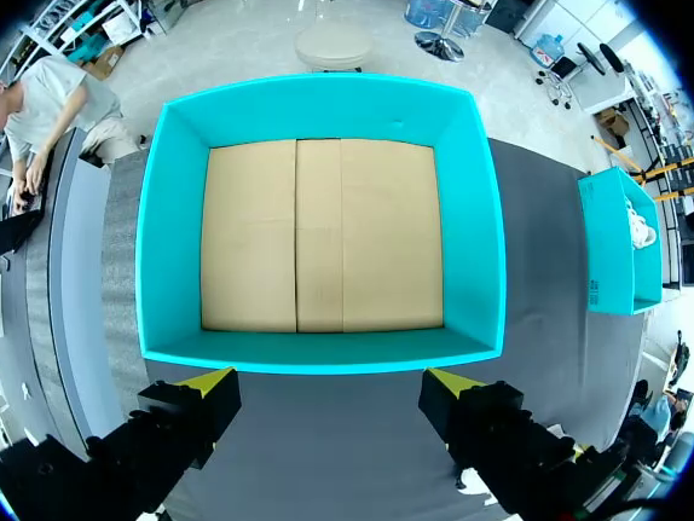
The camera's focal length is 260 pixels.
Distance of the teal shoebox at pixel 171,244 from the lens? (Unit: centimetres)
around 25.5 cm
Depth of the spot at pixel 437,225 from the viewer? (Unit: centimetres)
around 35.9 cm
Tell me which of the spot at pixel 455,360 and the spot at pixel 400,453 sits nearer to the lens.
the spot at pixel 455,360
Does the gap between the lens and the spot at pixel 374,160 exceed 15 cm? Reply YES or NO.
YES
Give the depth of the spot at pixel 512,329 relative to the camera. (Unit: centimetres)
around 36.0 cm
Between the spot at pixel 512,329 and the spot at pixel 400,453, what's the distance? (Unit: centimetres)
around 28.4 cm
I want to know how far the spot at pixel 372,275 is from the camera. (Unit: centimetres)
around 34.7 cm
